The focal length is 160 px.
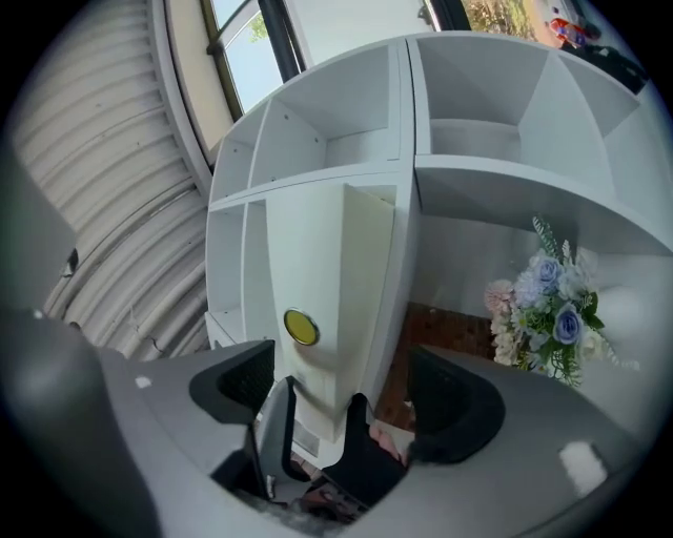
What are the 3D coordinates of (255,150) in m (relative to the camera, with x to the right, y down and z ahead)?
(-0.184, -0.256, 0.279)

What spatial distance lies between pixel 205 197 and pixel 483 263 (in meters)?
1.864

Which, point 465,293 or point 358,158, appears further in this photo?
point 465,293

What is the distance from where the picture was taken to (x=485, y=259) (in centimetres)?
51.1

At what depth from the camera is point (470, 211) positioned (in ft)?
0.732

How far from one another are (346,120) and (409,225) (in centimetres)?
40.7

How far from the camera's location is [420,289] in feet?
2.558

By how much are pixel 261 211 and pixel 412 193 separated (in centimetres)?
31.2

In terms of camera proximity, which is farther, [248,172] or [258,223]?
[248,172]

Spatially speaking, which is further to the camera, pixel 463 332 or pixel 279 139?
pixel 463 332

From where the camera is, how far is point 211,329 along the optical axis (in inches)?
18.44

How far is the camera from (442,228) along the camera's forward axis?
0.543 metres

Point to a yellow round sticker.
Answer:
[302,327]

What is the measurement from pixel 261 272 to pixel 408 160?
0.361 metres

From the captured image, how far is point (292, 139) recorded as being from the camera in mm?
342

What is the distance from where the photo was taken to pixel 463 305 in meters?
0.686

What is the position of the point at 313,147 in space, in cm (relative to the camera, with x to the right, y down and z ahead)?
(-7.5, -36.1, 41.0)

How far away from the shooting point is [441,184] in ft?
0.523
